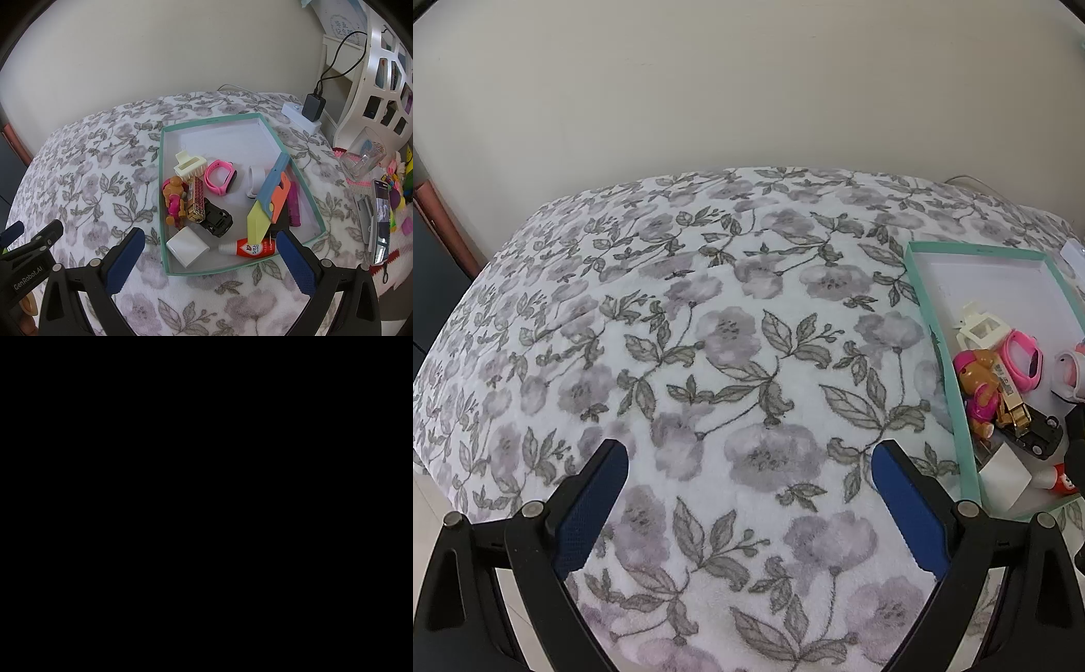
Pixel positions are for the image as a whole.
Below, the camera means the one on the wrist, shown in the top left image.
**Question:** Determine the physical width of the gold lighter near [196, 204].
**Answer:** The width of the gold lighter near [196, 204] is 2.4 centimeters.

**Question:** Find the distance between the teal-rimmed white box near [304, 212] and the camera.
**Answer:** The z-distance from the camera to the teal-rimmed white box near [304, 212] is 22.6 centimeters.

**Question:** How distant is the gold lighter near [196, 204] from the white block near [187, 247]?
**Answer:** The estimated distance from the gold lighter near [196, 204] to the white block near [187, 247] is 5.8 centimeters.

